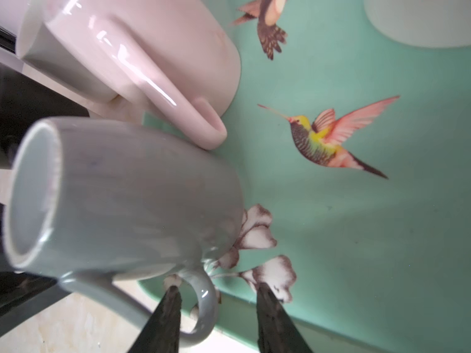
**Question:** Does the white mug at <40, 50> lie more than 34 cm away from the gripper's fingertips in a direct line?
**Answer:** Nope

**Question:** Looking through the camera, how would the teal tray at <403, 283> have to move, left/right, up/down and forward/back, to end up at the black mug at <17, 101>?
**Answer:** 24.5 cm left, 10.2 cm up, 7.5 cm forward

